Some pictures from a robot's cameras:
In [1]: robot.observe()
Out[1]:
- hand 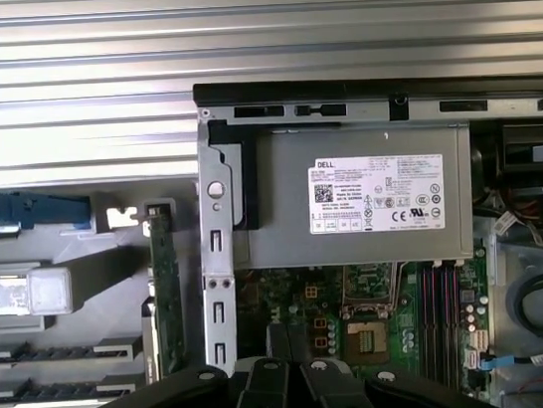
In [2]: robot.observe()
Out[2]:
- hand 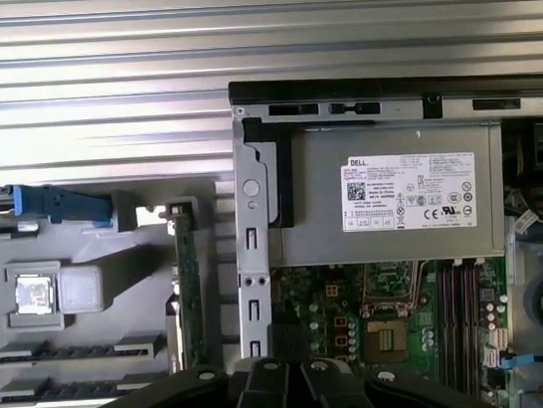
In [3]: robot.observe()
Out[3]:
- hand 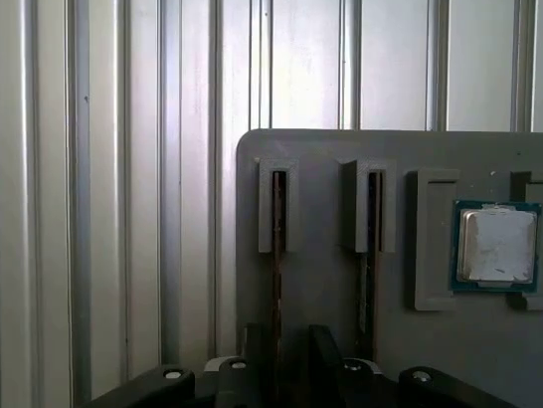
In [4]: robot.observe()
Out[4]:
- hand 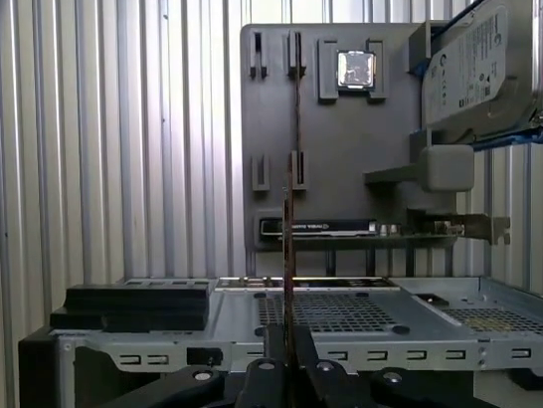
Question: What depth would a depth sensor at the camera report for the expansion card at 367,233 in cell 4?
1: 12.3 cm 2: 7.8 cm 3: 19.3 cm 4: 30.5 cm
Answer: 4: 30.5 cm

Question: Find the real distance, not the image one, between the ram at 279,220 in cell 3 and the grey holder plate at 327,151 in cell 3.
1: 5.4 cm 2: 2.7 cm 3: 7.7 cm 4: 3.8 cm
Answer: 4: 3.8 cm

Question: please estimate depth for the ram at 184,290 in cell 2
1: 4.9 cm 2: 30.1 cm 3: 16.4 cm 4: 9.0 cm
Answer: 2: 30.1 cm

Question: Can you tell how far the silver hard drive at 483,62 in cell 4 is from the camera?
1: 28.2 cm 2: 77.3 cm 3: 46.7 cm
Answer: 1: 28.2 cm

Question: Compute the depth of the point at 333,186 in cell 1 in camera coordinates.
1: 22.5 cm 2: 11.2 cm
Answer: 1: 22.5 cm

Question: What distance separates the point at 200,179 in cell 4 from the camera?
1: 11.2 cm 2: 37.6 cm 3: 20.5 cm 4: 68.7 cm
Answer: 2: 37.6 cm

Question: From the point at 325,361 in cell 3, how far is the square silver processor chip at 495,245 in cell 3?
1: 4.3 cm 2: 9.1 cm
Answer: 2: 9.1 cm

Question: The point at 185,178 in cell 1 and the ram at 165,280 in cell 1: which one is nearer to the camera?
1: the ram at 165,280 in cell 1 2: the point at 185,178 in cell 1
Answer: 1: the ram at 165,280 in cell 1

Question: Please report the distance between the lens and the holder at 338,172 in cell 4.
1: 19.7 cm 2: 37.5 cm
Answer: 2: 37.5 cm

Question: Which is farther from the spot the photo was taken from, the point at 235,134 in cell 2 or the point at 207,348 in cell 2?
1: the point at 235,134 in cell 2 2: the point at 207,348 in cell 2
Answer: 2: the point at 207,348 in cell 2

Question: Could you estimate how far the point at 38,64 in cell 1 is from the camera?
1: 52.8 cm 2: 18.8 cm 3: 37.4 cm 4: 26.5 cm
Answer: 3: 37.4 cm

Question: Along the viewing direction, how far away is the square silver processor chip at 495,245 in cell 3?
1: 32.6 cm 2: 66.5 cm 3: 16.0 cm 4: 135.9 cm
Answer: 3: 16.0 cm

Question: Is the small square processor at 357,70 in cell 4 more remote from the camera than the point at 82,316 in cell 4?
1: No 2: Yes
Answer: 2: Yes

